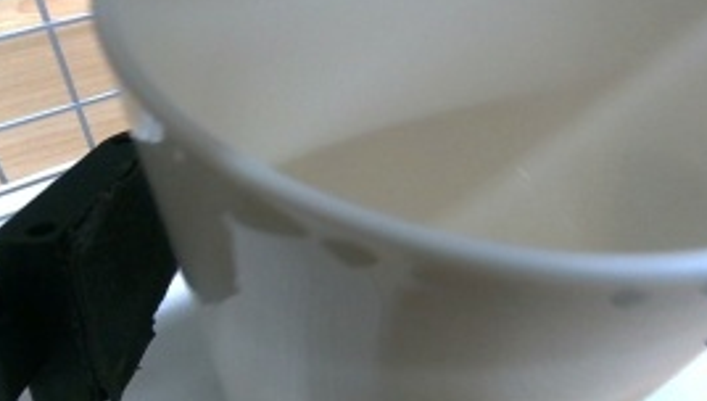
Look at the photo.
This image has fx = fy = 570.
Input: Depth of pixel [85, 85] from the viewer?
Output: 221 millimeters.
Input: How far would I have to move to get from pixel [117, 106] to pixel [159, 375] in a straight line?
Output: 115 millimeters.
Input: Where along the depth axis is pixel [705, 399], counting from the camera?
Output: 138 millimeters.
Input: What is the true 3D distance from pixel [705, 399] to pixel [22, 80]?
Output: 251 millimeters.
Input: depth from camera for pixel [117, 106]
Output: 211 millimeters.
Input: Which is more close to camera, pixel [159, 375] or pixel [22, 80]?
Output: Pixel [159, 375].
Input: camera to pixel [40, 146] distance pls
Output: 199 millimeters.
